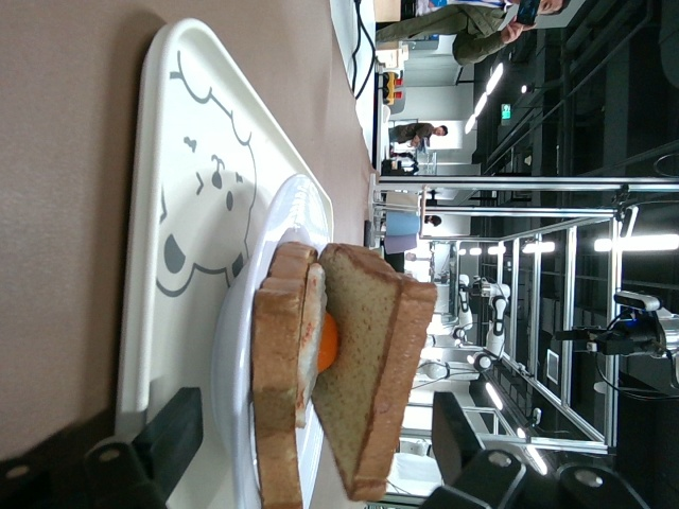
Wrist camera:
the surface at (282, 453) observed depth:
17.8 centimetres
depth order the surface at (207, 91) vs the surface at (662, 321) - farther:
The surface at (662, 321)
the surface at (315, 366) depth estimate:
21.4 centimetres
closest to lens, the surface at (111, 247) or the surface at (35, 153):
The surface at (35, 153)
